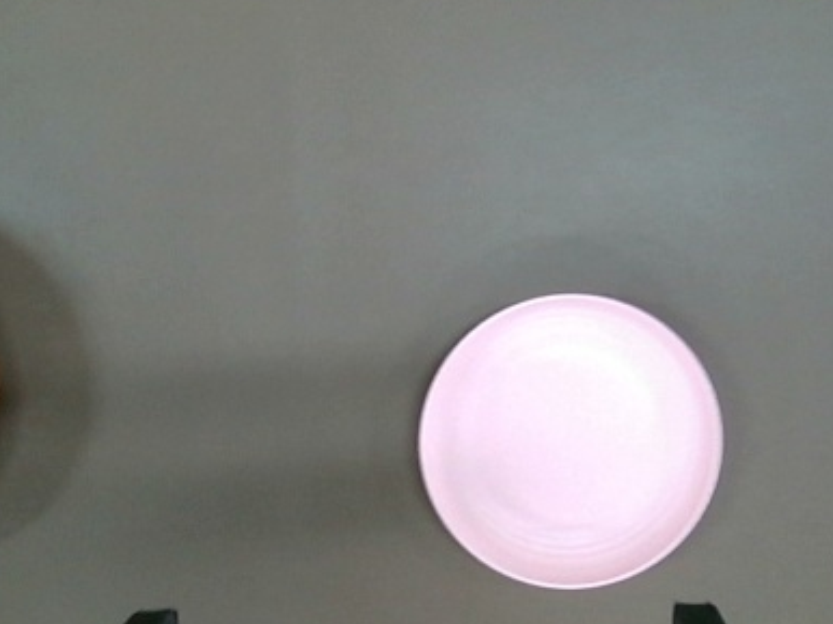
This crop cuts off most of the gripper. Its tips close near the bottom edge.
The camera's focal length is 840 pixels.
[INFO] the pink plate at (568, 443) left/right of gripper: right
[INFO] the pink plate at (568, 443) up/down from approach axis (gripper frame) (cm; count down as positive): 7.2
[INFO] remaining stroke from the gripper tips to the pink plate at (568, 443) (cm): 39.3
